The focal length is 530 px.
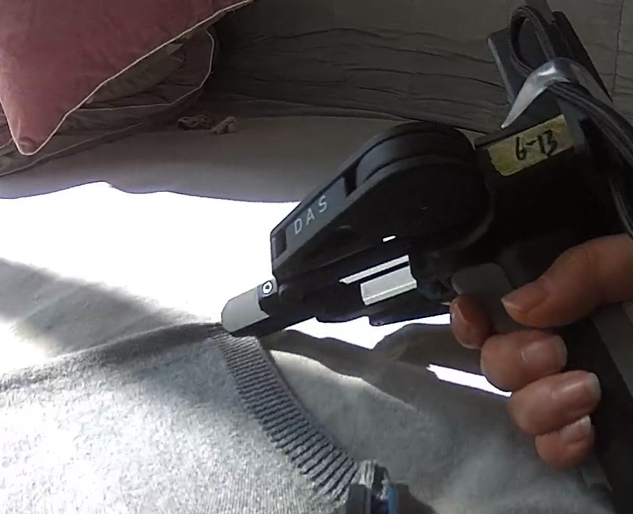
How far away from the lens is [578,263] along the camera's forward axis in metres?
0.14

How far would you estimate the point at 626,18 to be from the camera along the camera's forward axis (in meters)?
0.52

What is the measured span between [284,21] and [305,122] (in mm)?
239

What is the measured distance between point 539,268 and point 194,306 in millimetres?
174

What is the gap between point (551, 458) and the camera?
142 millimetres

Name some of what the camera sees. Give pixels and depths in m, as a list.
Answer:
- grey knit sweater (49, 440): 0.174 m

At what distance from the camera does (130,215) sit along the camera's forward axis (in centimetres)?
40.3

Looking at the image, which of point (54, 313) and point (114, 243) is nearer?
point (54, 313)

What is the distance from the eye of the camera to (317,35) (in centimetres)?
78.3

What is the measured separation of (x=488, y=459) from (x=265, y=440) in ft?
0.25

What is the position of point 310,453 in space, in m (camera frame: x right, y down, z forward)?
(-0.003, 0.064, 0.167)

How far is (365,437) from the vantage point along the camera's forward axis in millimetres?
175

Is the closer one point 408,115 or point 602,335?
point 602,335

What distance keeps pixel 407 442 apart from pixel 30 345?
18.8cm

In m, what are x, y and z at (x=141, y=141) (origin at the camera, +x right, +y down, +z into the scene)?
(-0.242, -0.167, 0.701)

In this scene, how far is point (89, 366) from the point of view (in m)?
0.22

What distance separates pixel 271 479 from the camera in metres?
0.16

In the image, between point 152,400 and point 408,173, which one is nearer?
point 408,173
